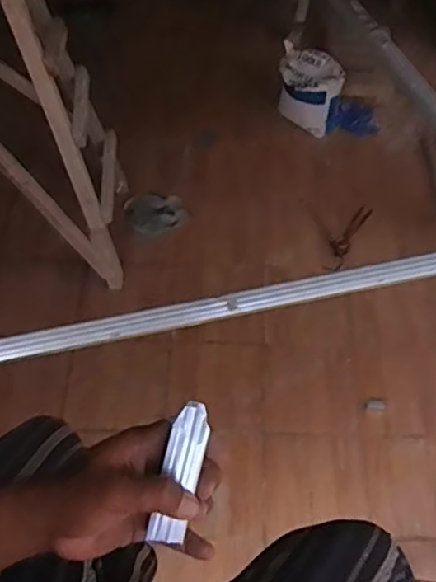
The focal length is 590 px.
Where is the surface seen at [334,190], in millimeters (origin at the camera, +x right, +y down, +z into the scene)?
(556, -472, 2793)

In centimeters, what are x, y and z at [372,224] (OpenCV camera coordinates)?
(72.1, -30.6, 271.8)

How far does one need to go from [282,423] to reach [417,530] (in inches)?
24.23

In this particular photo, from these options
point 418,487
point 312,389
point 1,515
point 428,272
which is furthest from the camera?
point 312,389

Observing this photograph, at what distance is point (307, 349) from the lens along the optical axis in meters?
2.421

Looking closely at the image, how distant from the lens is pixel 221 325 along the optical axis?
2.399 meters

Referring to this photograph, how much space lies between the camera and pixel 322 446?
2.188 meters

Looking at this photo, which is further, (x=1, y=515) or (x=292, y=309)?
(x=292, y=309)

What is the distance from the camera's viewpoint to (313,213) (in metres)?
2.746

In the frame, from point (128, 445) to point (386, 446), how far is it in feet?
6.274

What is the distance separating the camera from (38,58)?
185.3cm

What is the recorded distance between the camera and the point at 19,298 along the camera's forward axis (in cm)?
246.8

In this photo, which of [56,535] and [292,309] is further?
[292,309]

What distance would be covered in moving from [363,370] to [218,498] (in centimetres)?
77.9

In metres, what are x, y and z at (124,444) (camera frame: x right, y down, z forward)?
(-0.071, 0.119, 0.458)

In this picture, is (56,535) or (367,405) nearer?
(56,535)

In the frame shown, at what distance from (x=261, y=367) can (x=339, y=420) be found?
37.0 centimetres

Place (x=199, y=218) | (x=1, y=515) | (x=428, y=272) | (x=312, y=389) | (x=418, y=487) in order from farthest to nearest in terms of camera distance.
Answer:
(x=199, y=218) → (x=312, y=389) → (x=418, y=487) → (x=428, y=272) → (x=1, y=515)

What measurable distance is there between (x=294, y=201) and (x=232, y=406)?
1060 mm

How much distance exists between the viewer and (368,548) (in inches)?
22.53

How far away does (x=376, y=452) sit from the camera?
2166mm

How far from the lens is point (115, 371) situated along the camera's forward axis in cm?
235.6

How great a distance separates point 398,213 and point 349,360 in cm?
81.0
